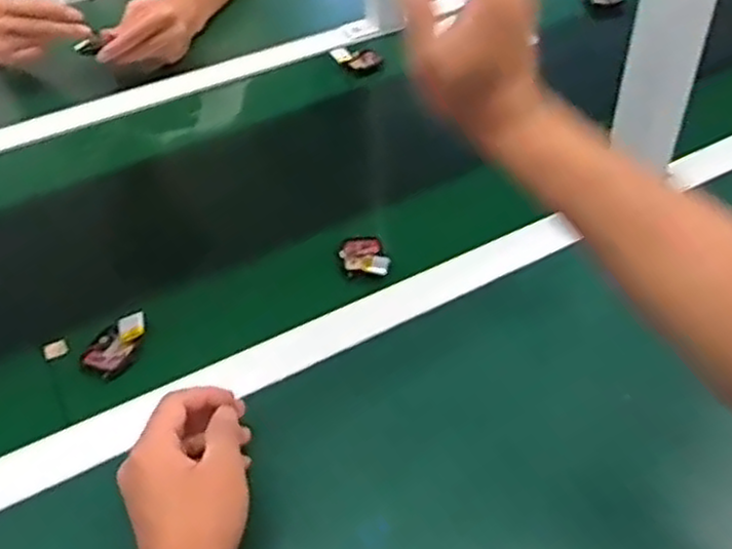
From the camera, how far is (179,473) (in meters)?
0.45

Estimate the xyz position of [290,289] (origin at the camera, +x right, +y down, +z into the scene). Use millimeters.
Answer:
(-64, 13, 649)

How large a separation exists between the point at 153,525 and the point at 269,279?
0.26 m

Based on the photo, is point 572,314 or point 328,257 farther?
point 328,257

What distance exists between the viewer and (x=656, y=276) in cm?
41.2

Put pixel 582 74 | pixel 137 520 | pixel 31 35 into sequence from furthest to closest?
1. pixel 582 74
2. pixel 31 35
3. pixel 137 520

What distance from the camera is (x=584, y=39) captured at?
1.01 meters

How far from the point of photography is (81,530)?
499mm

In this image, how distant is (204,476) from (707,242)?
0.31 meters

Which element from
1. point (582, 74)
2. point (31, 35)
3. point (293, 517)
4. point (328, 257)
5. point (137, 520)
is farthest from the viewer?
point (582, 74)

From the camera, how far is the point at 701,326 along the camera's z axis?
40.4 centimetres

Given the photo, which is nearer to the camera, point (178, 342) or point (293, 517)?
point (293, 517)

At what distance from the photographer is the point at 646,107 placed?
64.7cm

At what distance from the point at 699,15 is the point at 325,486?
1.443 ft

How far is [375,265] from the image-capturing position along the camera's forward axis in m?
0.65

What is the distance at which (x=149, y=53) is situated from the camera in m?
0.87

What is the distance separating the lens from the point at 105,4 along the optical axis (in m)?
1.12

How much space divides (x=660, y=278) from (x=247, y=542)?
292mm

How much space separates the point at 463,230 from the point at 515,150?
0.64m

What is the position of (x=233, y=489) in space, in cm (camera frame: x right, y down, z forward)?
(-7.8, 12.7, 45.5)

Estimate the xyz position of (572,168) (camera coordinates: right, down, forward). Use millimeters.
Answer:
(114, -58, 423)

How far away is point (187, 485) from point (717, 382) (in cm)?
29.8

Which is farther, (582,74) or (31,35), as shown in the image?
(582,74)
